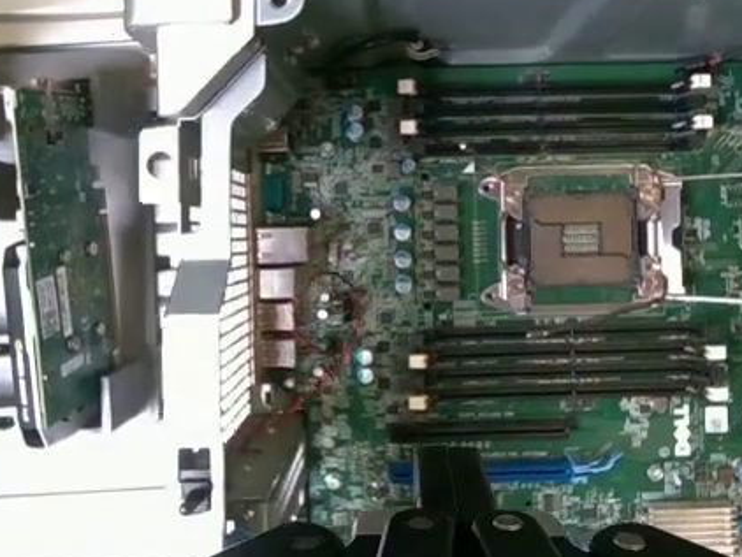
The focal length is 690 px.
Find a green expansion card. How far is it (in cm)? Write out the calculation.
Position in the image: (57, 273)
Endpoints: (42, 89), (71, 430)
Size in the image = √((71 - 42)² + (430 - 89)²) = 342 px
True size ≈ 15.5 cm
Distance = focal length · true size / size in the image = 690 · 15.5 / 342 = 31.3 cm
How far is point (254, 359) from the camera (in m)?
0.33
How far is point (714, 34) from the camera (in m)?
0.31
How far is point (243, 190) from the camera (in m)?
0.32
